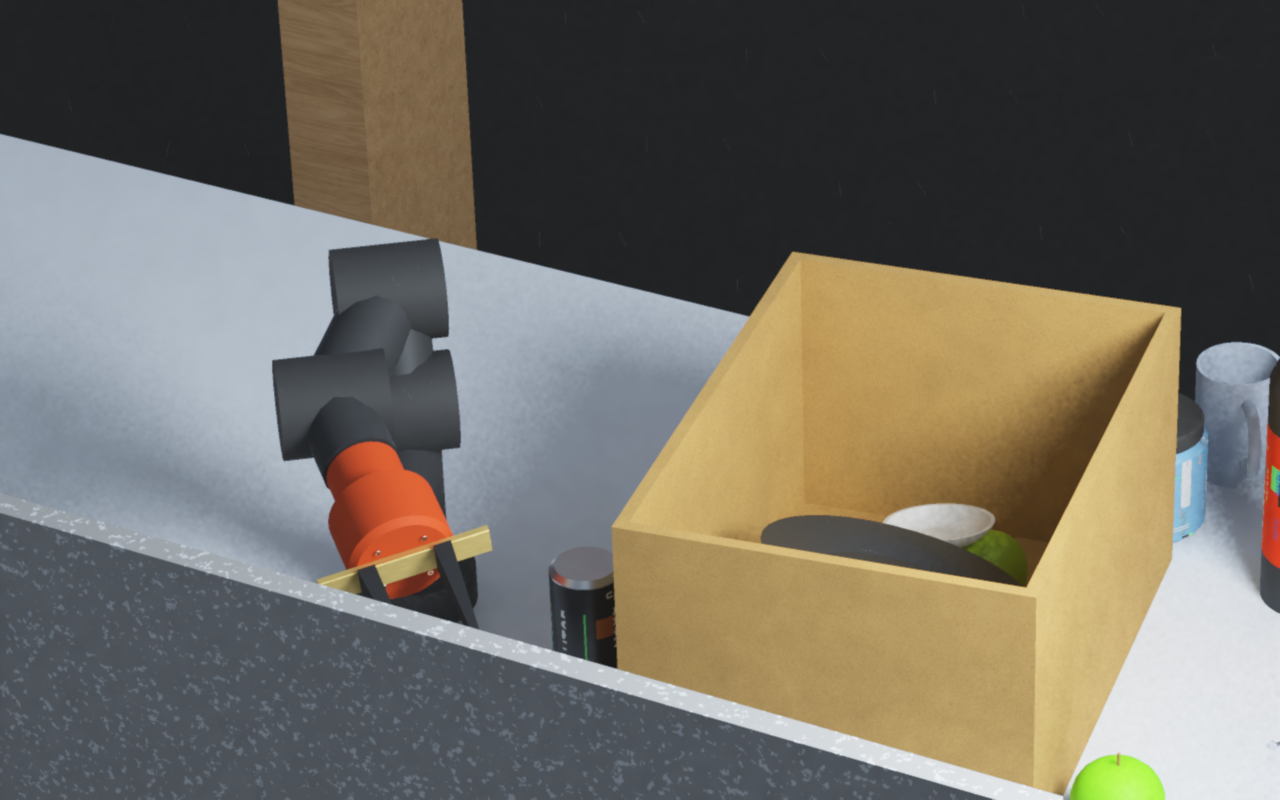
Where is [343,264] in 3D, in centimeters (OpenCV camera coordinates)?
(-21.6, -9.9, 326.4)

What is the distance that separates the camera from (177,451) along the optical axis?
359.0cm

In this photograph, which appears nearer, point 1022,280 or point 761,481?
point 761,481

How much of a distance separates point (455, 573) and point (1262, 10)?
10.591 feet

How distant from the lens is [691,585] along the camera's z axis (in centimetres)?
306.9

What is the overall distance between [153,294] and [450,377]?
1.990 feet

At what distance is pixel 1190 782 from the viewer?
3.16 meters

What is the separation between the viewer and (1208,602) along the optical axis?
3357 millimetres

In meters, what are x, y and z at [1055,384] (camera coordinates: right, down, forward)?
(0.311, -0.012, 3.355)

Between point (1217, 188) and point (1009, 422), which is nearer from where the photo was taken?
point (1009, 422)

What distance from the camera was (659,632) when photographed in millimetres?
3099

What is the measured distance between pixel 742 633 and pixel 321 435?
0.34 metres

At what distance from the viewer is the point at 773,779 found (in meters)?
2.73

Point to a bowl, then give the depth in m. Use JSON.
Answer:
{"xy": [945, 522], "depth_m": 3.349}

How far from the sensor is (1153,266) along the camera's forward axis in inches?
216.73

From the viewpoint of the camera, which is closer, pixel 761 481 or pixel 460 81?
pixel 761 481

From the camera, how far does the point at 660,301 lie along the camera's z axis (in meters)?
3.77

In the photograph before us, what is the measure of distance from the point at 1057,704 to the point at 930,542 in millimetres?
225
